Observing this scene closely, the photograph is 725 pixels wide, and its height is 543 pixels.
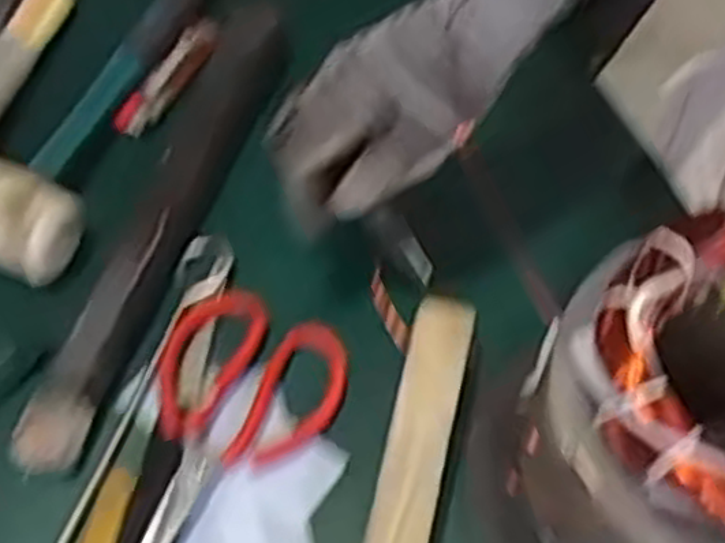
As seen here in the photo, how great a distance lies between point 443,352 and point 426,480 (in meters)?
0.065

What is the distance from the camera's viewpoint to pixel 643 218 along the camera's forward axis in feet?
1.895

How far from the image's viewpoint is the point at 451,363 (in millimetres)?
485

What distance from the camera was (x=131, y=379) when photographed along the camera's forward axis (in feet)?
1.702

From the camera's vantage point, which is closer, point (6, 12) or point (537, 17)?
point (537, 17)

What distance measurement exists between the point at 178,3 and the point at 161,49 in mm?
37

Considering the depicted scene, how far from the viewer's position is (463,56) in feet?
1.416

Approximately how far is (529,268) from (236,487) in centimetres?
20.8

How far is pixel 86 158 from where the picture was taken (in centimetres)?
57.3

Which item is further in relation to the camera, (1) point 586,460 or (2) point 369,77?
(2) point 369,77

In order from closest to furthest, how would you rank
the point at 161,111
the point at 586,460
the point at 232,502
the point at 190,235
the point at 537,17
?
the point at 586,460 < the point at 537,17 < the point at 232,502 < the point at 190,235 < the point at 161,111

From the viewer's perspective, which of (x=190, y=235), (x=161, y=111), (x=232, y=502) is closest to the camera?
(x=232, y=502)

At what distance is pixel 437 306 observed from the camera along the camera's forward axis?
50.1 cm

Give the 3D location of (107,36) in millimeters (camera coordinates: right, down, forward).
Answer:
(-163, -150, 637)

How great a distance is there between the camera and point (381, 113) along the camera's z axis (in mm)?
446

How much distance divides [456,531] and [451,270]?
0.155m

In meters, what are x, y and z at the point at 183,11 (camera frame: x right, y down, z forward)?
(-0.111, -0.160, 0.619)

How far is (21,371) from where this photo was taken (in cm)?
52.8

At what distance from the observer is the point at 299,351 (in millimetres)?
522

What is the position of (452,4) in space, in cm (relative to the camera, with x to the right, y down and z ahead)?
(3.9, -11.5, 43.5)

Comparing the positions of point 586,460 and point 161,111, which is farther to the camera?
point 161,111

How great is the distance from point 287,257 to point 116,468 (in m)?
0.149

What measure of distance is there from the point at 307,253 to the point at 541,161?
0.490 ft
